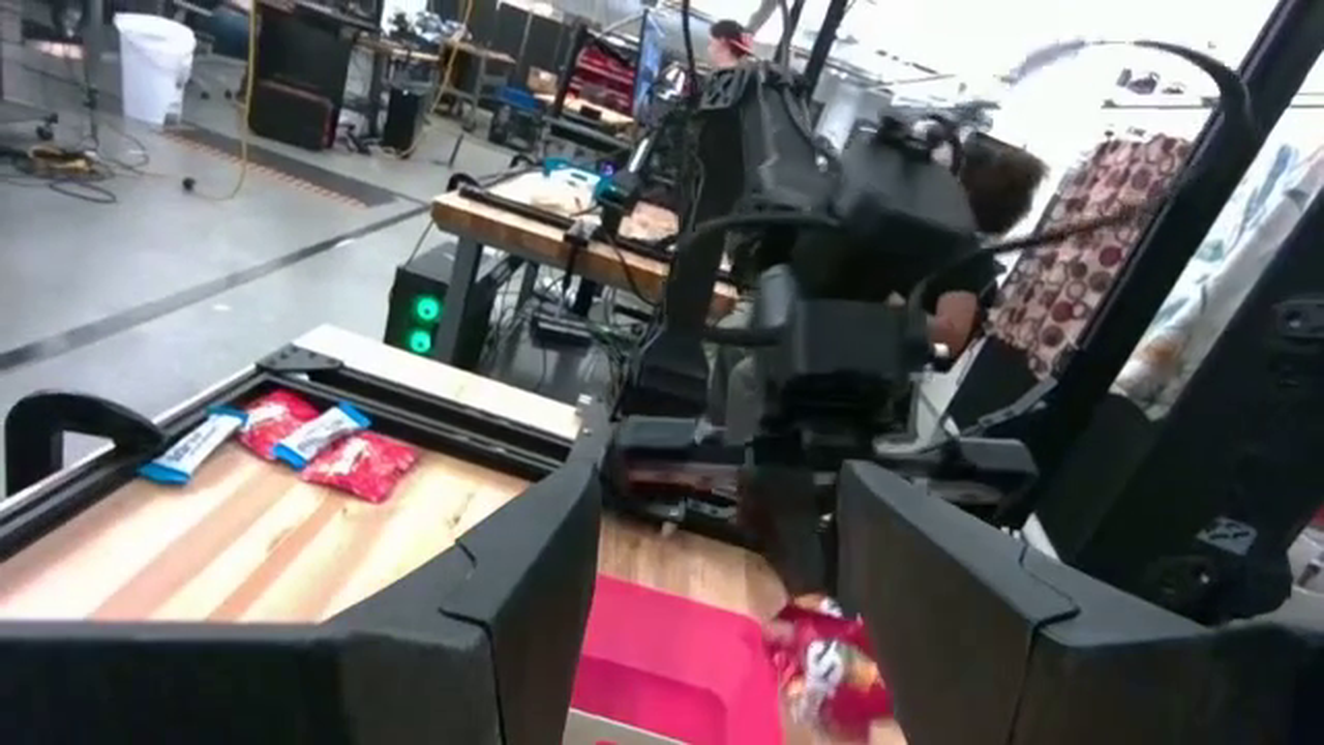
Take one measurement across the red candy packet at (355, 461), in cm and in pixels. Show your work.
Physical size: about 7.3 cm
Opposite edges: (324, 451), (402, 477)
Apparent size = sqrt((402 - 324)^2 + (477 - 451)^2) = 82 px
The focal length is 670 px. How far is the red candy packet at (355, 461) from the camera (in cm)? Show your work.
Depth = focal length * physical size / apparent size = 670 * 7.3 / 82 = 59.6 cm
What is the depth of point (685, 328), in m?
0.61
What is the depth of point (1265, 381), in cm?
175.5
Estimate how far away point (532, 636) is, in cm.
6.8
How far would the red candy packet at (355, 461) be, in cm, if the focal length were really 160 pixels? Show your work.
Depth = focal length * physical size / apparent size = 160 * 7.3 / 82 = 14.2 cm
